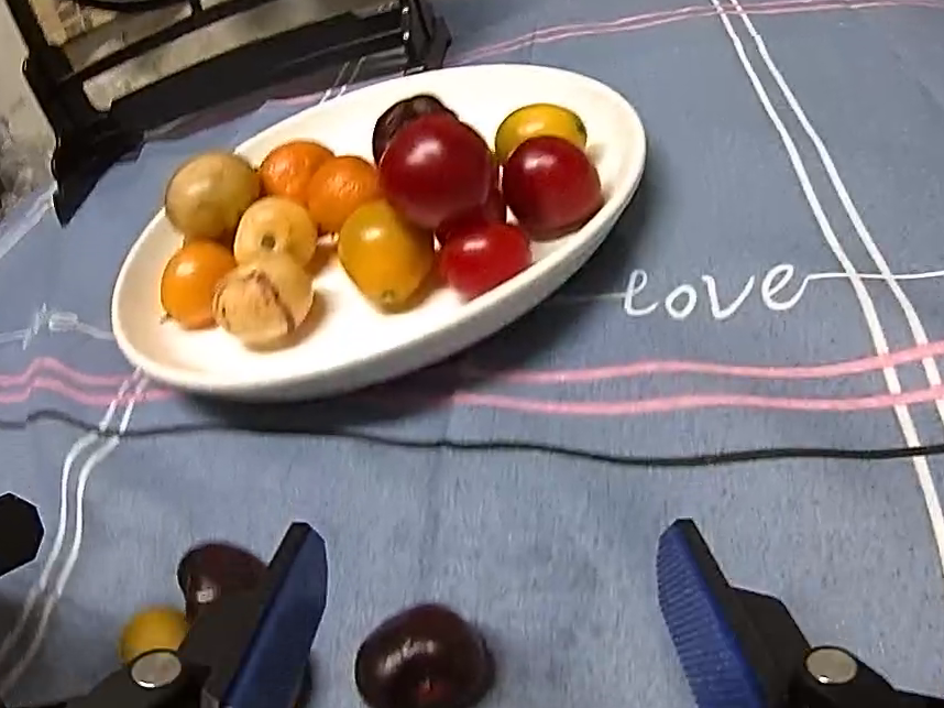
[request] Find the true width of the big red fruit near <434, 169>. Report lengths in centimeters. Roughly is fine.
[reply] Close to 4 centimeters.
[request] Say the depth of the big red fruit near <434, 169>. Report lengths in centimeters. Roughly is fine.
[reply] About 22 centimeters from the camera.
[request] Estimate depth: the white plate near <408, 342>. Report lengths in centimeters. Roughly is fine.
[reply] 20 centimeters.
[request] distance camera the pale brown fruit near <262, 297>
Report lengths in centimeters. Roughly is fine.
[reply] I'd say 25 centimeters.
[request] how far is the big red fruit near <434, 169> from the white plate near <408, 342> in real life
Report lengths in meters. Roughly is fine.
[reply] Best guess: 0.06 meters.
